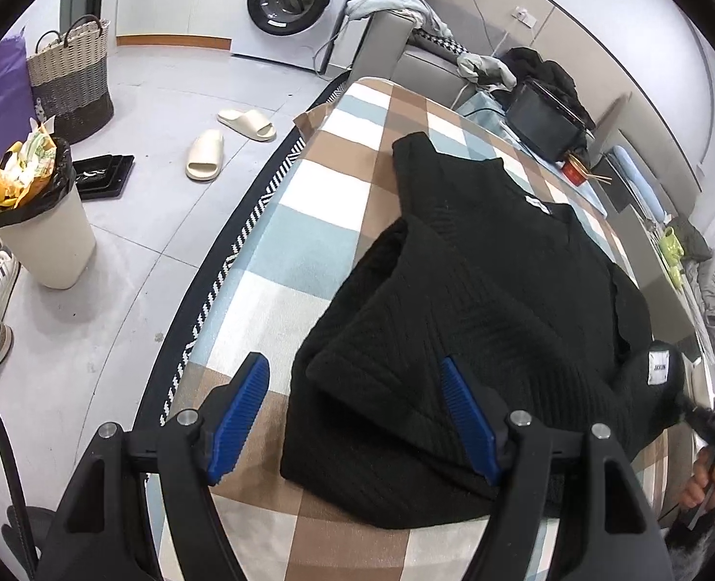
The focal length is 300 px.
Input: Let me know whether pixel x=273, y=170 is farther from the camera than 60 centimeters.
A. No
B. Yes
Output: B. Yes
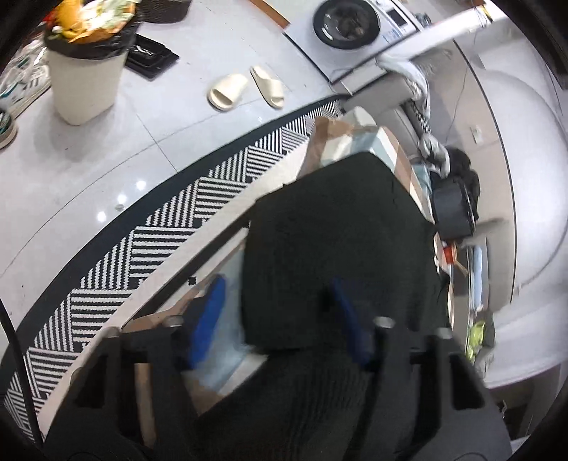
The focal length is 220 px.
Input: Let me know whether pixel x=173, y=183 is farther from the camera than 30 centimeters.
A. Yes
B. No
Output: A. Yes
